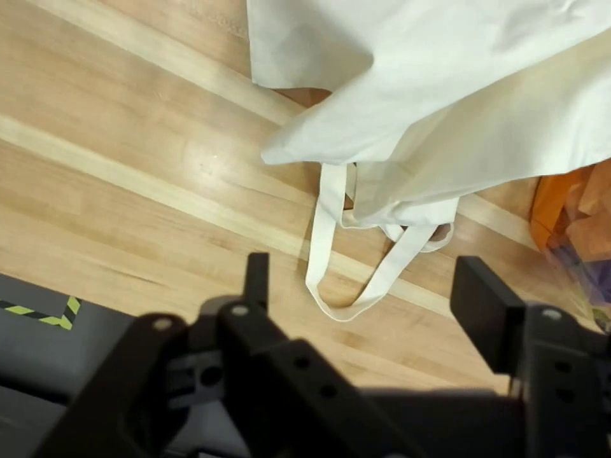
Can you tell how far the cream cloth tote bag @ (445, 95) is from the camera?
Somewhere near 0.287 m.
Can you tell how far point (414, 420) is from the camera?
Somewhere near 0.088 m.
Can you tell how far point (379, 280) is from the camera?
Somewhere near 0.551 m.
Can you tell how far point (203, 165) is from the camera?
Somewhere near 0.452 m.
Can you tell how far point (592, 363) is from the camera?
Somewhere near 0.098 m.
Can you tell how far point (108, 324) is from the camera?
Somewhere near 1.950 m.
